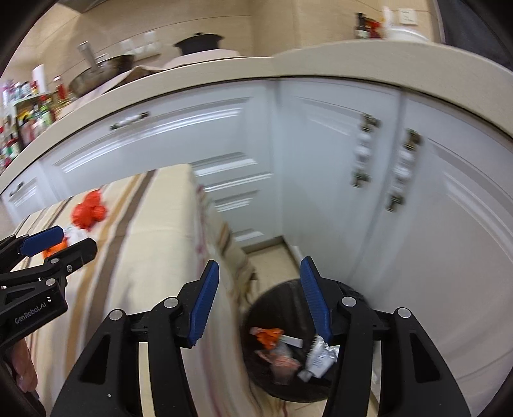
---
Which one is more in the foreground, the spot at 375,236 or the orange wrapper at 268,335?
spot at 375,236

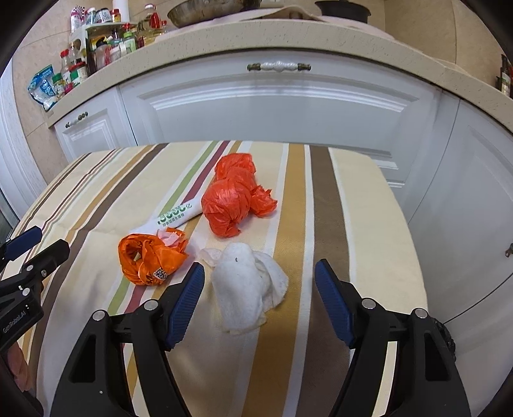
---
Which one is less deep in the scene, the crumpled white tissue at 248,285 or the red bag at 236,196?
crumpled white tissue

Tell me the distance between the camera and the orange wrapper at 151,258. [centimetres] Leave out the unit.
12.4

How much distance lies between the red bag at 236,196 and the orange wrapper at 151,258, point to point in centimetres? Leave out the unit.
7.9

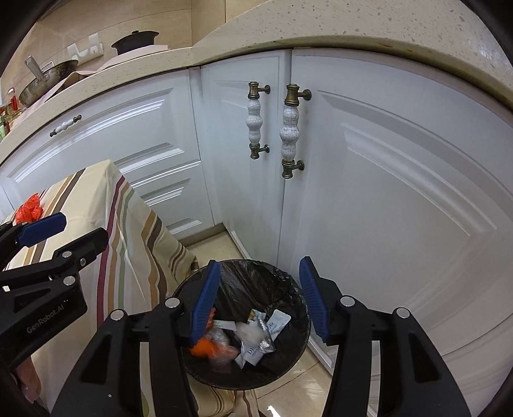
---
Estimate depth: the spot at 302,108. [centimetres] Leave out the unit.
20.0

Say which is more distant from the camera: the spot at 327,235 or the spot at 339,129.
spot at 327,235

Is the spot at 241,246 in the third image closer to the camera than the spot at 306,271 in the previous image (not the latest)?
No

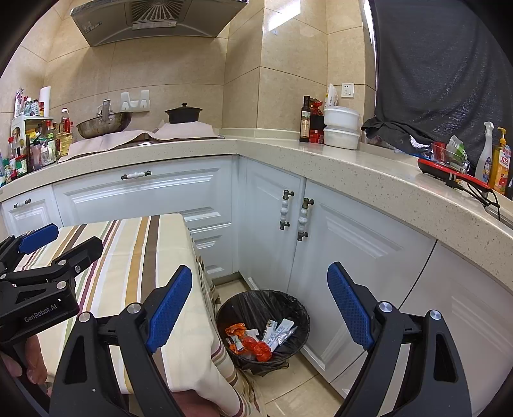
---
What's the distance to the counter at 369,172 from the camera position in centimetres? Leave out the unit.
29.1

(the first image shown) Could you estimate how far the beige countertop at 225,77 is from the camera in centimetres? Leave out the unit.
40.6

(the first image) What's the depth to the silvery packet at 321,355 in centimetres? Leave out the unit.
31.8

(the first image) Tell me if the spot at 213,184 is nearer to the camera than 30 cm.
No

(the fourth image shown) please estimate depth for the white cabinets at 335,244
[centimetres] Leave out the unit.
42.6

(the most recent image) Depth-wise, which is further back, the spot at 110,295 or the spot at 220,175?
spot at 220,175

